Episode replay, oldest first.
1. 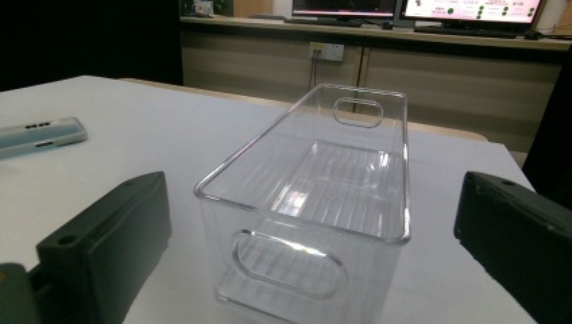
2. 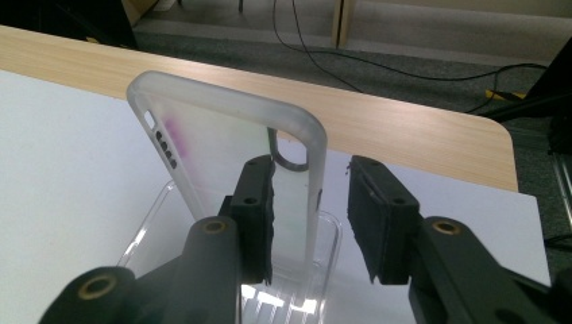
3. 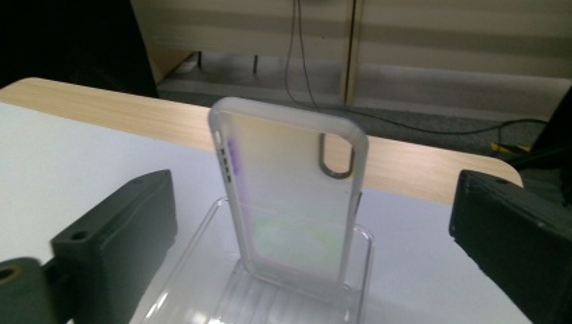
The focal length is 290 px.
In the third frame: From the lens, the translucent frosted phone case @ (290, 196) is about 0.16 meters away.
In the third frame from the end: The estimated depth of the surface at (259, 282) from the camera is 0.17 meters.
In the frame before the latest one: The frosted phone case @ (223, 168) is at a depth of 0.13 meters.
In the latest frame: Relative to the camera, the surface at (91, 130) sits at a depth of 0.37 meters.
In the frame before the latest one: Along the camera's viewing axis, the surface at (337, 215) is 0.23 meters out.
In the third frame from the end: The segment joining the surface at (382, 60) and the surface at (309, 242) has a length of 1.45 meters.
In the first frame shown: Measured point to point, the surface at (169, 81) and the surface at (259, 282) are 1.39 meters apart.
